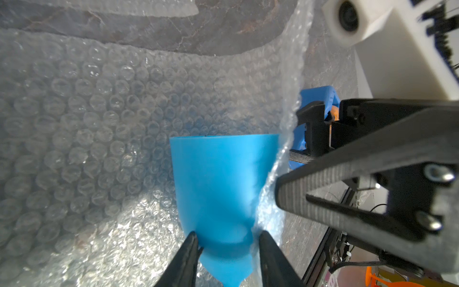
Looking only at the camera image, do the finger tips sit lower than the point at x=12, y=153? yes
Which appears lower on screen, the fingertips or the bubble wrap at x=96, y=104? the fingertips
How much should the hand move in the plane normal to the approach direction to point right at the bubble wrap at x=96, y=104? left: 8.7cm and up: 6.3cm
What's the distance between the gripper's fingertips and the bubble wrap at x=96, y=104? 11.6cm
